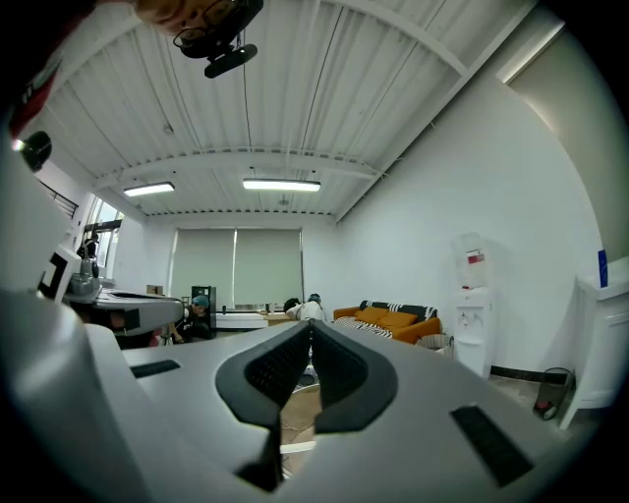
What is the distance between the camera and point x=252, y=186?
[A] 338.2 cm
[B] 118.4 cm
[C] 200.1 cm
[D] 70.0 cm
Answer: [C] 200.1 cm
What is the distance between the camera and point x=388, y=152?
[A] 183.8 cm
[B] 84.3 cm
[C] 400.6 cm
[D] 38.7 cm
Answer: [A] 183.8 cm
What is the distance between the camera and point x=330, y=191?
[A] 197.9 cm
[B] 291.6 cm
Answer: [B] 291.6 cm
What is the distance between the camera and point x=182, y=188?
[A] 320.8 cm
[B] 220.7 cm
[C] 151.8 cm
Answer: [B] 220.7 cm
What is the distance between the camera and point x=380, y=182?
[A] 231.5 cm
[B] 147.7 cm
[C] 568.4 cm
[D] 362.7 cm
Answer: [A] 231.5 cm
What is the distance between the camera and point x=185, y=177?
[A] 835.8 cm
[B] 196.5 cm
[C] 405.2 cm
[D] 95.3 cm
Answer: [B] 196.5 cm
